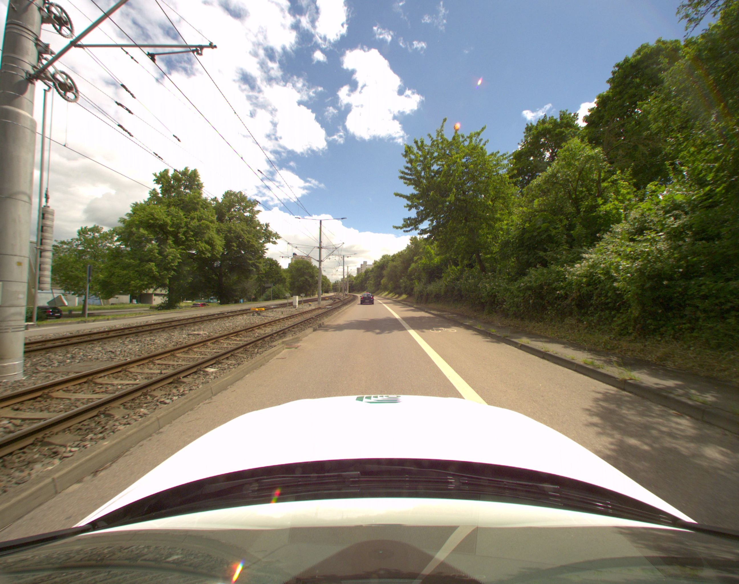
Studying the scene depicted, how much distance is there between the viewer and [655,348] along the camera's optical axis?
219 inches

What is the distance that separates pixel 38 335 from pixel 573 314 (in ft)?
60.2

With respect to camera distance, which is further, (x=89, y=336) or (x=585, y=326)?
(x=89, y=336)

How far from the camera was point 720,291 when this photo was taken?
15.7ft

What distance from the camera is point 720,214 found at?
15.9 feet

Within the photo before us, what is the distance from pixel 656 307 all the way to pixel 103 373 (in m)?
11.5

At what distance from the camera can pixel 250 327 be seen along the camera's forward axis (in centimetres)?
1137

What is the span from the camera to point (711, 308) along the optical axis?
4.90 metres

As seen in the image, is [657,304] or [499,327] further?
[499,327]

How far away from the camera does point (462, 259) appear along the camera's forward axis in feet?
59.2

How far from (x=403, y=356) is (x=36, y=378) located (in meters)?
6.99

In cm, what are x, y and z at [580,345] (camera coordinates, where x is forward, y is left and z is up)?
(683, -507, -133)

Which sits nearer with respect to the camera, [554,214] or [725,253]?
[725,253]

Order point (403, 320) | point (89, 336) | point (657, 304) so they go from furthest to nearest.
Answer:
point (403, 320), point (89, 336), point (657, 304)

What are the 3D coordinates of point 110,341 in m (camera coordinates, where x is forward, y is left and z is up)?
(8.06, 7.69, -1.48)

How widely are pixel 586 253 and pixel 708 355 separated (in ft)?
16.7

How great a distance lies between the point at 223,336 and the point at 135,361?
11.4ft

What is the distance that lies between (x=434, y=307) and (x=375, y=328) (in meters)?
12.3

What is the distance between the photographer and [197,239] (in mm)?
24018

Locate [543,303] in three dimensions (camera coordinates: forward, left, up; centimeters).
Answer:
(929, -567, -42)

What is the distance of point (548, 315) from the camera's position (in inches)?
371

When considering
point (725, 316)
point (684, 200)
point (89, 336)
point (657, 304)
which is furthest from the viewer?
point (89, 336)

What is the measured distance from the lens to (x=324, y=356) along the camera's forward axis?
22.3 ft
